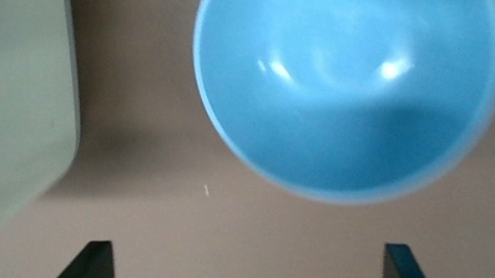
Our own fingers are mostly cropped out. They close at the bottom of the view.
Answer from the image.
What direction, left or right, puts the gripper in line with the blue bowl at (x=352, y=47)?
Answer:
Right
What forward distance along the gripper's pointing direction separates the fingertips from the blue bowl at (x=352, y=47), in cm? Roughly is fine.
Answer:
9 cm
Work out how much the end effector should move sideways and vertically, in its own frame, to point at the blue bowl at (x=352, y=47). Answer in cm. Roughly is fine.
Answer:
Right: 5 cm, up: 8 cm
